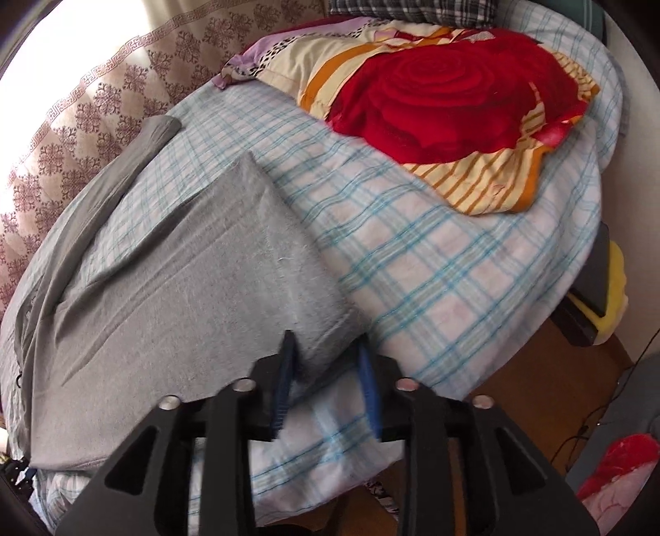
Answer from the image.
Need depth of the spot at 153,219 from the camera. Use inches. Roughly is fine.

Seen from the camera, the spot at 153,219 lies at a depth of 11 inches.

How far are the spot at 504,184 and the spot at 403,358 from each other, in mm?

distance from the spot at 504,184 to the spot at 403,358 is roughly 129 millimeters

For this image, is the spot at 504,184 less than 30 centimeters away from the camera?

yes

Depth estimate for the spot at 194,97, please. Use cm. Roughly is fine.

The distance from the camera to the spot at 194,97 is 44 centimeters.

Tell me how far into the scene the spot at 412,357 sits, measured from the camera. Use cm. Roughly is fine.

Measured from the camera, the spot at 412,357 is 11 centimeters away.

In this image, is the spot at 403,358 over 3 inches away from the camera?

yes

